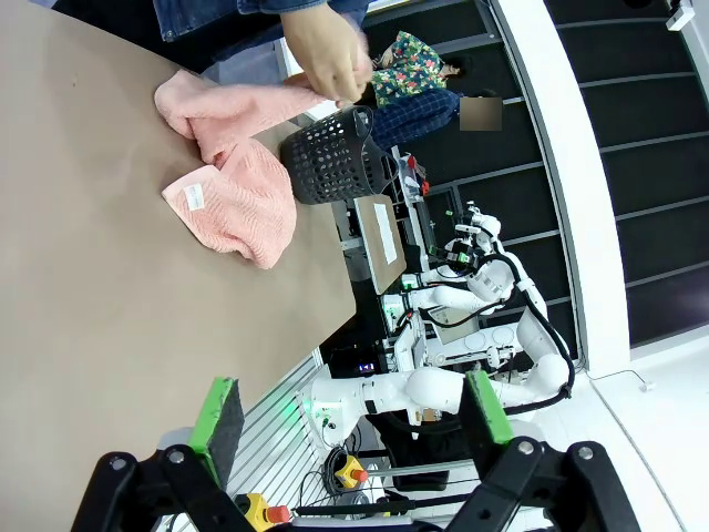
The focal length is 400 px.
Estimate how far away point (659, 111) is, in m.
3.561
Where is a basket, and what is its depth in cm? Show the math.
Pixel: (334, 161)
Opposite edges: (323, 119), (352, 198)
Apparent size = sqrt((352 - 323)^2 + (198 - 119)^2) = 84 px
Actual size ≈ 20.8 cm
Distance from the camera = focal length * actual size / apparent size = 400 * 20.8 / 84 = 99.0 cm
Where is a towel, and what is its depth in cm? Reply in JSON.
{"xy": [235, 202], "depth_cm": 61.4}
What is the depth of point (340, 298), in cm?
115.6
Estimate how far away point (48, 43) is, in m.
0.319
